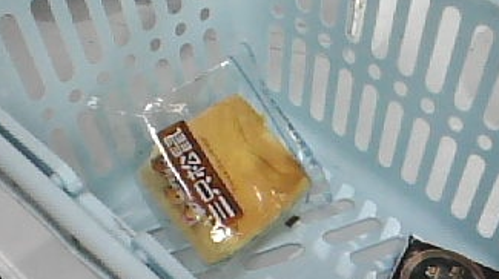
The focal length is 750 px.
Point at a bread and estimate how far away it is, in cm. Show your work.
Location: (224, 206)
Endpoints: (180, 121), (265, 229)
Size in the image = √((265 − 180)² + (229 − 121)²) = 137 px
True size ≈ 7.9 cm
Distance from the camera = focal length × true size / size in the image = 750 × 7.9 / 137 = 43.2 cm
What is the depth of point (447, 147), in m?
0.420
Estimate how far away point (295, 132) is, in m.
0.508
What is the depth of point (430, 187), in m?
0.449
